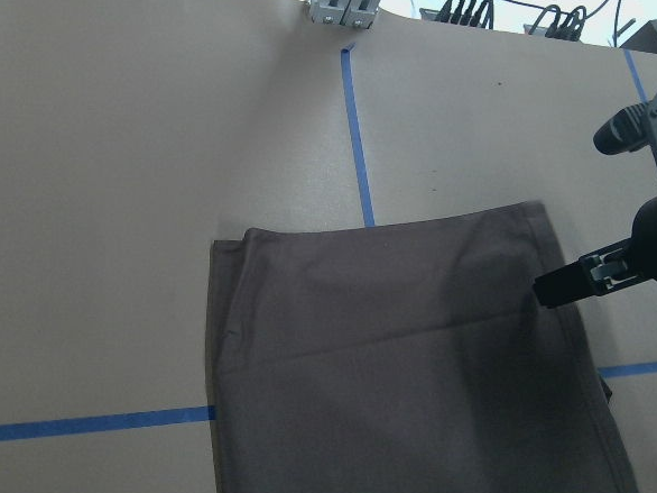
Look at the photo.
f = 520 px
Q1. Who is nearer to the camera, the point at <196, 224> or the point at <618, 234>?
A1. point at <196, 224>

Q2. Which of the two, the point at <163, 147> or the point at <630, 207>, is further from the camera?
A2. point at <630, 207>

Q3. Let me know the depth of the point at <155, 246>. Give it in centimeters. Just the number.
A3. 40.9

